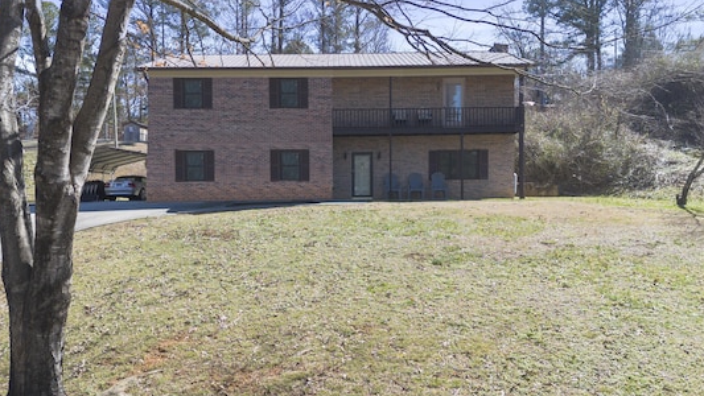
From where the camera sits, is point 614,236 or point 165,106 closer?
point 614,236

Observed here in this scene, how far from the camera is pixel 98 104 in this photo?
3.96 m

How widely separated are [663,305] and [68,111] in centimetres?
653

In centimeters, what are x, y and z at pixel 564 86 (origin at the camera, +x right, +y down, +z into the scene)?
(160, -84, 422)

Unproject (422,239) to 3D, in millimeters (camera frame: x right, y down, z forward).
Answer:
(1275, 763, 10064)

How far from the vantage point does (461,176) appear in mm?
20997

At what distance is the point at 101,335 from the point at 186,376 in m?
1.65

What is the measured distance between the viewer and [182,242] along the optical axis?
10317mm

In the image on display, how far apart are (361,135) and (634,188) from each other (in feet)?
37.1

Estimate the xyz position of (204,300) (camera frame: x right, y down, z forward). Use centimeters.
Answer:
(-193, 134, 703)

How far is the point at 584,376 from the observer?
484 cm

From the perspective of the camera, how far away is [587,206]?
48.1 feet

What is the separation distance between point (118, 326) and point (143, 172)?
34956 mm

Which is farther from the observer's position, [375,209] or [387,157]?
[387,157]

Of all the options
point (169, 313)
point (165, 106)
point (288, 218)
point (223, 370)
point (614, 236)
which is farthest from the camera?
point (165, 106)

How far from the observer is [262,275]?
7.99m

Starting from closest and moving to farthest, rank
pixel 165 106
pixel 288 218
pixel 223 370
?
pixel 223 370 < pixel 288 218 < pixel 165 106

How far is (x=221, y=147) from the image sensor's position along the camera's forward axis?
65.6 ft

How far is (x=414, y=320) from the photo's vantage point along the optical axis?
20.1ft

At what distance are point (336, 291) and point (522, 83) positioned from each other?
358 cm

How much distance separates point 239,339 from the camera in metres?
5.82

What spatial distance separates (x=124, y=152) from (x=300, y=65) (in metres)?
8.19
